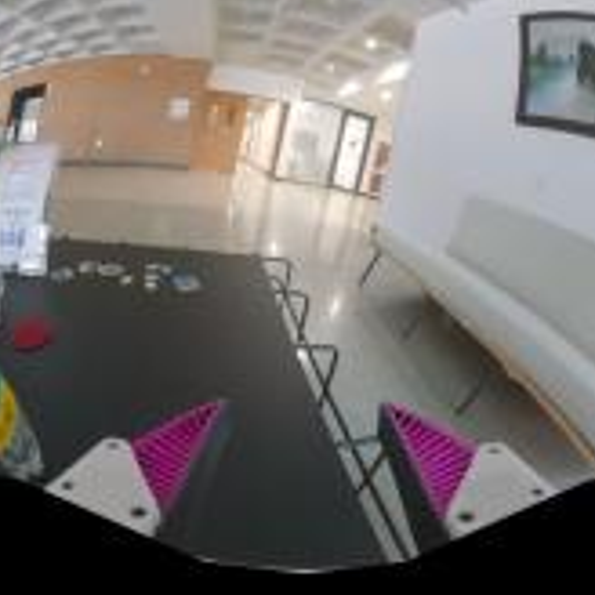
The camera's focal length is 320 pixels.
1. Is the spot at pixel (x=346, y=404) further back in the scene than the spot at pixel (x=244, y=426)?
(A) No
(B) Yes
(B)
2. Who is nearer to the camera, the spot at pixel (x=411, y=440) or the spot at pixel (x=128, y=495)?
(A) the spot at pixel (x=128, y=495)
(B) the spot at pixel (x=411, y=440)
(A)
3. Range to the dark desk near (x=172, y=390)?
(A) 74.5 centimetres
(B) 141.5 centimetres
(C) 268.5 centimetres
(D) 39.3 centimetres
(D)
